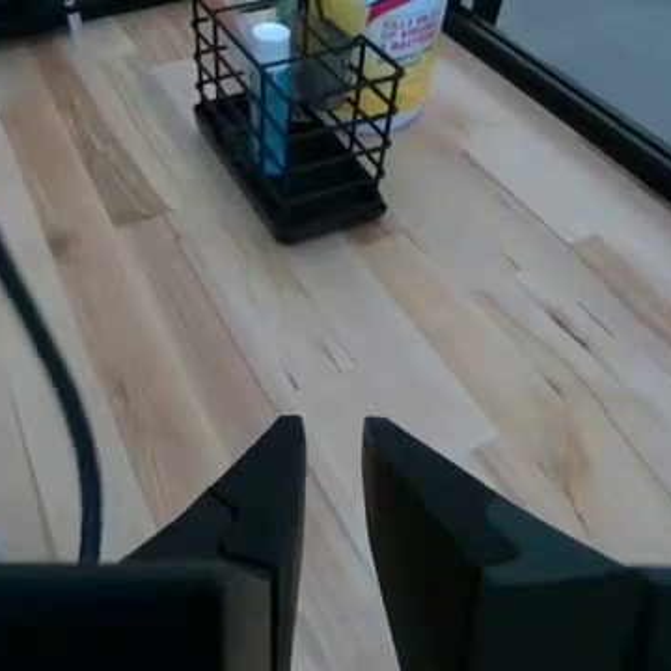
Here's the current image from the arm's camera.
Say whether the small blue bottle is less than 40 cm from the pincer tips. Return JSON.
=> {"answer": true}
